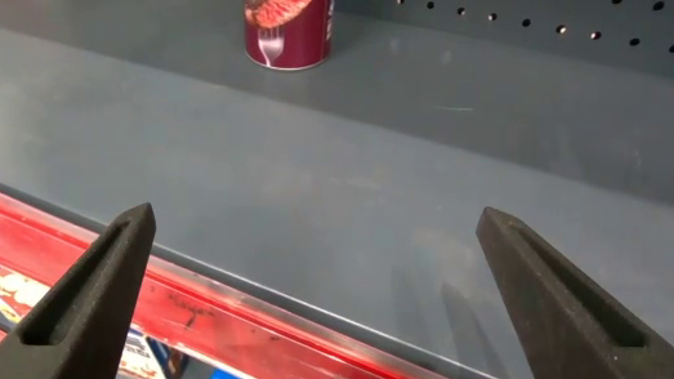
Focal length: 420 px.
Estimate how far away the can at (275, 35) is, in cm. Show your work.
Physical size ≈ 5.5 cm
Endpoints: (245, 35), (330, 35)
Size in pixels = 330 − 245 = 85 px
Distance from the camera = focal length × physical size / size in pixels = 420 × 5.5 / 85 = 27.2 cm
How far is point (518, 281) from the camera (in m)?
0.100
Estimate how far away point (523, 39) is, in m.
0.303
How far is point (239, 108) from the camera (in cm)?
24.1
